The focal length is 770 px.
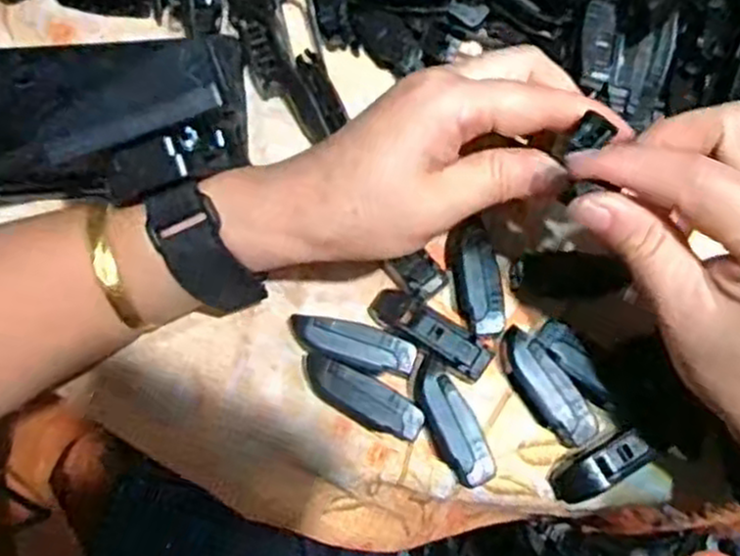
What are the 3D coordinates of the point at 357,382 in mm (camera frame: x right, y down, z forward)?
(-5, 44, 326)

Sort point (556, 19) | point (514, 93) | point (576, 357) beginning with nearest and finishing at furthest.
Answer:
point (514, 93) < point (576, 357) < point (556, 19)

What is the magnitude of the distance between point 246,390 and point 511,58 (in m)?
0.173

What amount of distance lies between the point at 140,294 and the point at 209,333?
50 mm

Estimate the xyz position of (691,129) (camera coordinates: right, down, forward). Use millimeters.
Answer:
(105, -48, 252)

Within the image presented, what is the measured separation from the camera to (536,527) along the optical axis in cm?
104.7

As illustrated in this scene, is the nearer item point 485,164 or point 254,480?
point 485,164

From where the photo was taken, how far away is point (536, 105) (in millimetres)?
271

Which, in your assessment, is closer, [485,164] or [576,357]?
[485,164]

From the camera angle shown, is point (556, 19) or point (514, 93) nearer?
point (514, 93)

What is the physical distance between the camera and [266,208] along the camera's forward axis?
280 millimetres

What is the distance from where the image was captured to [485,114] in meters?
0.270

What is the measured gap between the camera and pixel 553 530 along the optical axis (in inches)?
41.31

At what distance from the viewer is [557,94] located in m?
0.270

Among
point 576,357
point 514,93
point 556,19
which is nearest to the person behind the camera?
point 514,93

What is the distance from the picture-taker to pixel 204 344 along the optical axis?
0.340m

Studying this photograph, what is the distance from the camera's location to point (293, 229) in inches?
10.86

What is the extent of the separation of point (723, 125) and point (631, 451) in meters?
0.141

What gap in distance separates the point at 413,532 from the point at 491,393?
9.4 centimetres

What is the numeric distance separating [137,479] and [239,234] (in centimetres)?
24.5

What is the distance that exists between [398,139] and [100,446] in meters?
0.298

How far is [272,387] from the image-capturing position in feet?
1.087

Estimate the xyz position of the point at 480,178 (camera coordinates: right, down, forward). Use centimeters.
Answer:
(4.0, -3.6, 27.8)
